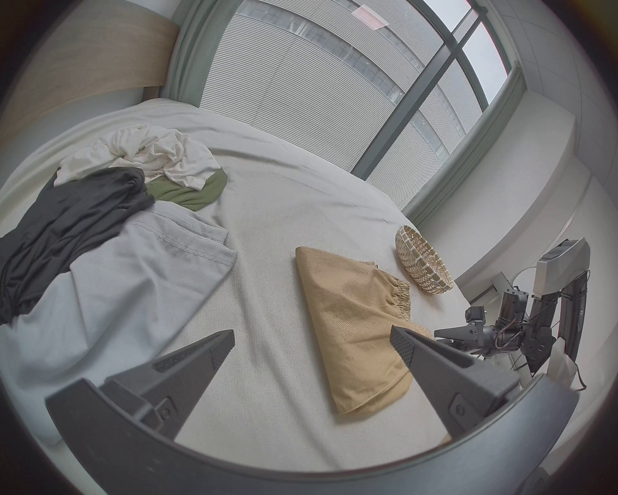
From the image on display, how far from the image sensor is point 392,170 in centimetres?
133.4

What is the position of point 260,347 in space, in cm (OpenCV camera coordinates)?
(-5.5, 11.3, 16.8)

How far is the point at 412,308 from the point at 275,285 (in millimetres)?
354

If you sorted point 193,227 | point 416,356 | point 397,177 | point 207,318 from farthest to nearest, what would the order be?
point 397,177 → point 193,227 → point 207,318 → point 416,356

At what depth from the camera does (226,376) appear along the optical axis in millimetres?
130

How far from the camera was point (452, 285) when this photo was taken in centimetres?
44.8

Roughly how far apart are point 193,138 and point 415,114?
60.23 inches

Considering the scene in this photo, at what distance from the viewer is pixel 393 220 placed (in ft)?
2.748

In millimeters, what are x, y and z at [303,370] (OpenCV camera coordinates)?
(-6, 148, 172)

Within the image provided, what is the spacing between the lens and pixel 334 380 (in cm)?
16.2

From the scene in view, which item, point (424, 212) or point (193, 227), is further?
point (424, 212)

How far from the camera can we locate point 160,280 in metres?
0.137

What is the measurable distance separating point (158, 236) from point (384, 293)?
0.364 meters

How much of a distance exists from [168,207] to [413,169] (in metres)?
1.802

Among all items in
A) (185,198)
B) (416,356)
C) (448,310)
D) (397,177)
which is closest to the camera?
(416,356)

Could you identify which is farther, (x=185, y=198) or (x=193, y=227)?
(x=185, y=198)

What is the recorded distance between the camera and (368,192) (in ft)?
3.383

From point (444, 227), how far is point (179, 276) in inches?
86.71

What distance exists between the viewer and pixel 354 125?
3.603 ft

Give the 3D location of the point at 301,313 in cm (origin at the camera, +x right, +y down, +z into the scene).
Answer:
(-1.0, 9.4, 22.8)

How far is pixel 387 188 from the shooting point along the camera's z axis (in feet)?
4.807

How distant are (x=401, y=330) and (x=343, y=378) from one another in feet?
0.432

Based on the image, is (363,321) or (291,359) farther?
(363,321)
